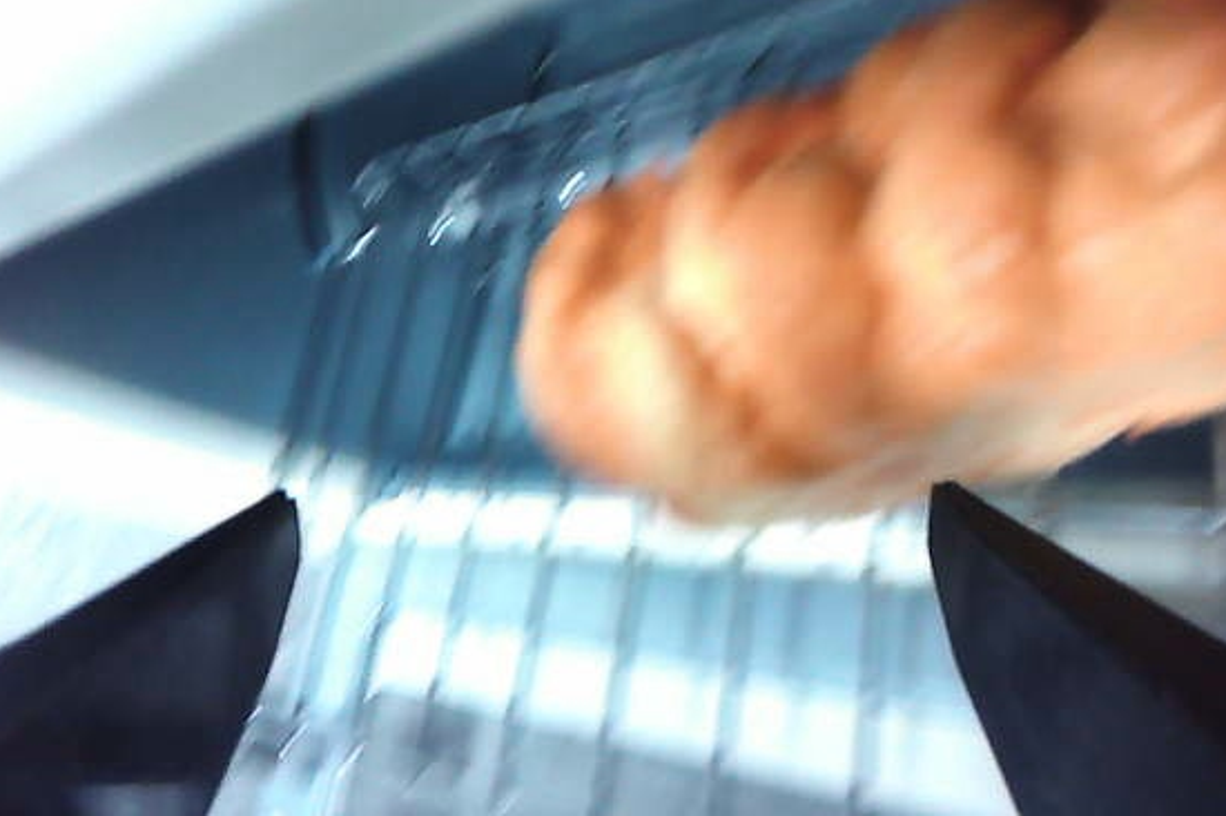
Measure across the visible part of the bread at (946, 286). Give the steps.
Actual size ≈ 5.8 cm
Opposite edges: (860, 63), (1018, 472)
Apparent size = √((1018 − 860)² + (472 − 63)²) = 438 px
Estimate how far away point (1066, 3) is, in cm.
11.0
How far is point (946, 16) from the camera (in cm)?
11.8
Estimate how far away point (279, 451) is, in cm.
28.1
